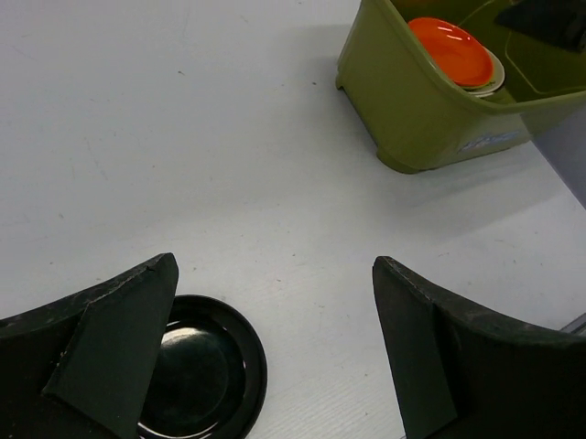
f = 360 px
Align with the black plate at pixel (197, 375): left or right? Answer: left
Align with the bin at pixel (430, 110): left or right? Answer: right
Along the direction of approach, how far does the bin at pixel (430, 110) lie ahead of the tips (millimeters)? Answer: 292 mm
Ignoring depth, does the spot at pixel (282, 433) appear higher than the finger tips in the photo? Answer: no
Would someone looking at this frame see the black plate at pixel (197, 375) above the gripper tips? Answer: no
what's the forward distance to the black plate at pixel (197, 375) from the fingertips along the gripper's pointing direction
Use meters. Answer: 0.020 m
